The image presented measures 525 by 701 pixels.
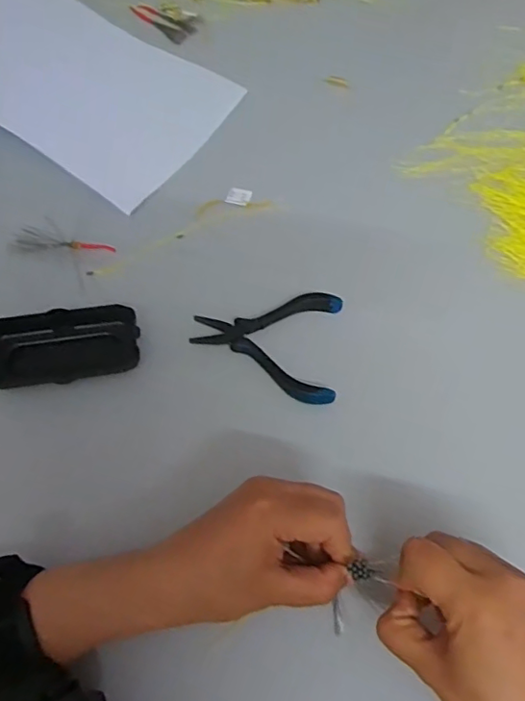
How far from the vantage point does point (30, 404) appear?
0.385 m

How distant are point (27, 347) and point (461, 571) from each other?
31.8 centimetres

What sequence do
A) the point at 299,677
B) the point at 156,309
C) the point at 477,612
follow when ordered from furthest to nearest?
the point at 156,309
the point at 299,677
the point at 477,612

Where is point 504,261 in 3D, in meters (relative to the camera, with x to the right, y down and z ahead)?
(0.210, -0.077, 0.479)

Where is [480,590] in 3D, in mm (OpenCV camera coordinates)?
(105, 116, 264)

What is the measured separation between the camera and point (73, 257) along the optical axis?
1.466 feet

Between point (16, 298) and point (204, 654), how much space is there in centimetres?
29.4

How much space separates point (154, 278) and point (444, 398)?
0.248 meters

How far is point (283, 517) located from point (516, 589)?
0.118 metres

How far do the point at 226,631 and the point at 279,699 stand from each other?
0.175 ft

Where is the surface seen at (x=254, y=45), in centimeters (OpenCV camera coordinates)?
(-0.9, -33.0, 60.2)

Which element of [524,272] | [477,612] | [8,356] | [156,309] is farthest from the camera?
[524,272]

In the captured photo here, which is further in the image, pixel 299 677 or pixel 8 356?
pixel 8 356

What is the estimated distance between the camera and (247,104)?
558mm

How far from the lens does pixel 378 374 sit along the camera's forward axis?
42.4 centimetres

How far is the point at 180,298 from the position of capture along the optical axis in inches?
17.38

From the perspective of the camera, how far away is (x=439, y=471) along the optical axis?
1.292ft

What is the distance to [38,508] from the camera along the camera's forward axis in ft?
1.212

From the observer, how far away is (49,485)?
0.375 metres

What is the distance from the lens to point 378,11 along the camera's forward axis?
0.636 metres

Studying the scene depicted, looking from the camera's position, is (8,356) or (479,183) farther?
(479,183)

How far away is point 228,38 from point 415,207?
0.289 meters
